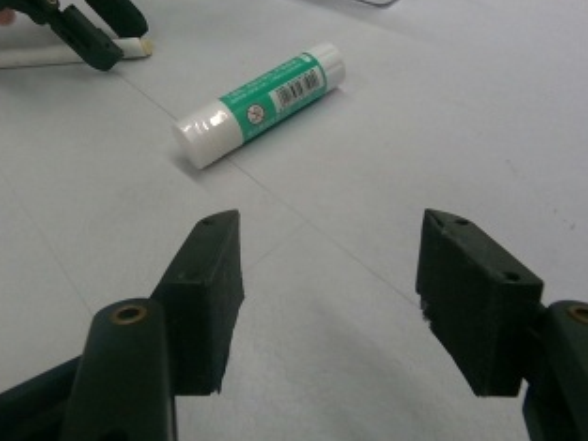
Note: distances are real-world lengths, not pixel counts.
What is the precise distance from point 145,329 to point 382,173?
148 mm

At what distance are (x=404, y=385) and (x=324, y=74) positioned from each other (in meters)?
0.156

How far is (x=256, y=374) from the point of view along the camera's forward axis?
0.143 m

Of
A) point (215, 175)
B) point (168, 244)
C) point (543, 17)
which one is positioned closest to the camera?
point (168, 244)

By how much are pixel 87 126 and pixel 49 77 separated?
0.075 metres

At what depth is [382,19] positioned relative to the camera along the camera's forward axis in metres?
0.275

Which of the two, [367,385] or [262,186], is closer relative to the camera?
[367,385]

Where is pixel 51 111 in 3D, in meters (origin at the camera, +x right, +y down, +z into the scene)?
(-0.153, -0.069, 0.256)

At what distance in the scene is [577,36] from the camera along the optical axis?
23.9cm

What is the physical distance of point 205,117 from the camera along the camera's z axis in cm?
19.5

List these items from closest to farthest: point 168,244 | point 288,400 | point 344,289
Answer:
point 288,400 < point 344,289 < point 168,244

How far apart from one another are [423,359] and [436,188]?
0.257 feet

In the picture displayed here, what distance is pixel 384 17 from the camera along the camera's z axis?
0.277 meters

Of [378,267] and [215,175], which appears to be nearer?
[378,267]

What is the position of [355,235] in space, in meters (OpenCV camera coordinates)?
(0.026, 0.006, 0.173)

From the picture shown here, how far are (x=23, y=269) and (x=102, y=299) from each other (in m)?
0.046

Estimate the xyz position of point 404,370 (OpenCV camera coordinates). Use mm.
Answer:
(38, 51, 138)

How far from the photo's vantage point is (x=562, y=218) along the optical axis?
16.7 centimetres

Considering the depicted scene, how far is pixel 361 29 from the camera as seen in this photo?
10.69 inches

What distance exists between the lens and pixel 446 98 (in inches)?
8.62

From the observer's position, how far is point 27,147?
23.7 cm

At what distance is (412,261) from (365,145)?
0.069m

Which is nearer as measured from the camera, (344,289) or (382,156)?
(344,289)
